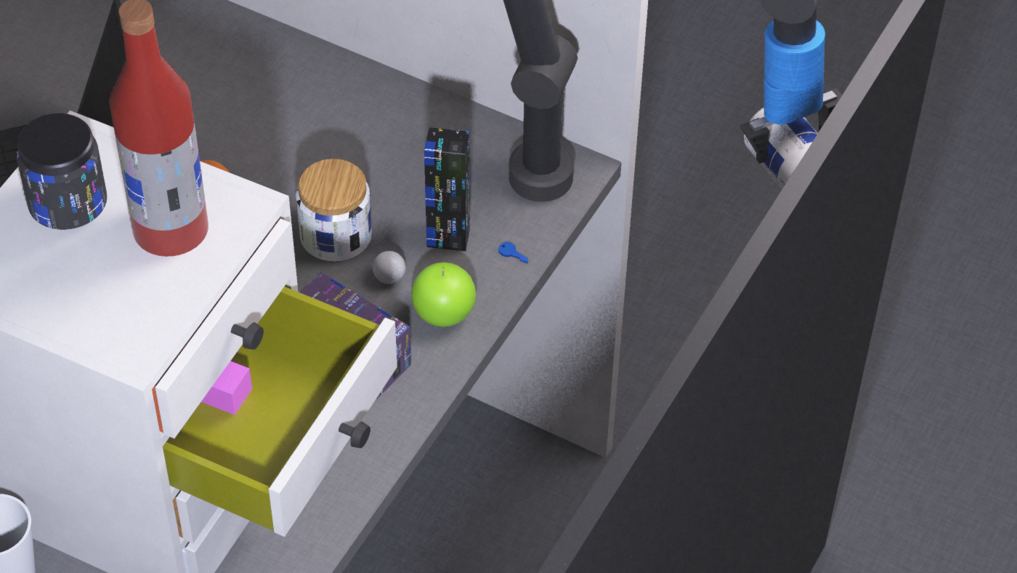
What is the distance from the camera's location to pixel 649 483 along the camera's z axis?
80.66 inches

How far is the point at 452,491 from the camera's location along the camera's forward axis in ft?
10.91

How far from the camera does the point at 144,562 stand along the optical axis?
2.41 m

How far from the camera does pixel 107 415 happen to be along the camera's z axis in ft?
7.26

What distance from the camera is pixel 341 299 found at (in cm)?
262.5

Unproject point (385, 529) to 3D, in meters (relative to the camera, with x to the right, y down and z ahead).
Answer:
(-0.179, 0.352, 3.283)

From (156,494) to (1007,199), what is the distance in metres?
1.87

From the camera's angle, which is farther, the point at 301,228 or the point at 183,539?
the point at 301,228

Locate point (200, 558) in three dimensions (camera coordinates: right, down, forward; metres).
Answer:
(-0.328, 0.290, 2.405)

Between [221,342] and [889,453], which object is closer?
[221,342]

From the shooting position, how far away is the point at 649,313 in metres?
3.54

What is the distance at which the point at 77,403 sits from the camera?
2223 millimetres

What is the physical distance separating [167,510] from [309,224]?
0.52m

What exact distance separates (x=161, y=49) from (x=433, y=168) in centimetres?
52.2

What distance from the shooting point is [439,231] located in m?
2.75

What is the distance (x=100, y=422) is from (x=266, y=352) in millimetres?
240

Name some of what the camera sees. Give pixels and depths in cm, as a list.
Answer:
- key (511, 251): 276.5 cm

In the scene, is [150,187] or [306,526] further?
[306,526]
